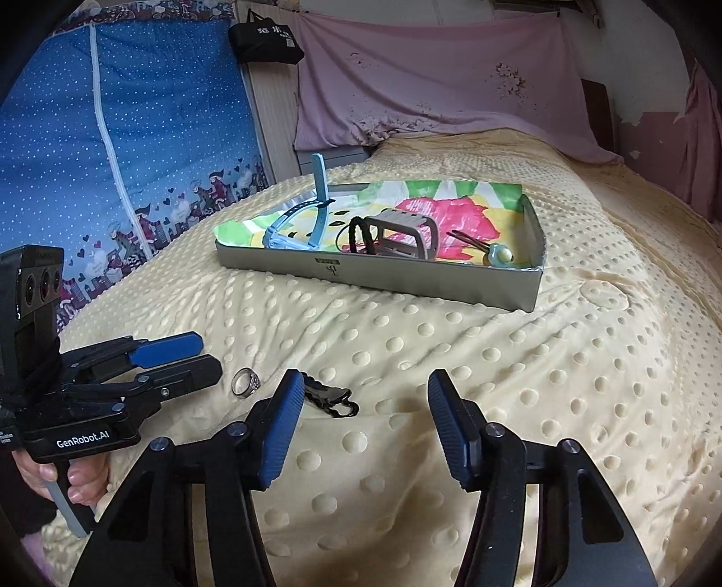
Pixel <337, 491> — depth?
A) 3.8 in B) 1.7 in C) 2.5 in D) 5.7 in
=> A
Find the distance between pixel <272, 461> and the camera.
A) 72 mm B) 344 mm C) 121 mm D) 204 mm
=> A
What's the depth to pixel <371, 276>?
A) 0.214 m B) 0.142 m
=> A
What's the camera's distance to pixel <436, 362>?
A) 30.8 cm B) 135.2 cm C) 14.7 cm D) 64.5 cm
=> C
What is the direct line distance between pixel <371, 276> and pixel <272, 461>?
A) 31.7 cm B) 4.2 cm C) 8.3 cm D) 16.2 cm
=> D
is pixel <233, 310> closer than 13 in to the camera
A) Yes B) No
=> A
